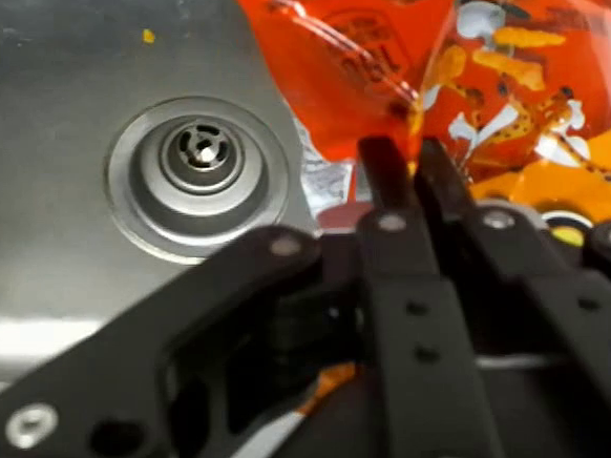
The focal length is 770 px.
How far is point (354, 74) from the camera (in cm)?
16.6
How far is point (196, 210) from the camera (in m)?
0.49
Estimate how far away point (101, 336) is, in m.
0.10
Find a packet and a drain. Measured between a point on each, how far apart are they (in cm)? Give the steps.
Packet: at (448, 47), depth ≈ 16.9 cm
Drain: at (196, 165), depth ≈ 47.6 cm
Difference across the image ≈ 9.3 cm
Depth difference = 47.6 - 16.9 = 30.7 cm
Distance = √(difference across the image² + depth difference²) = √(9.3² + 30.7²) = 32.1 cm
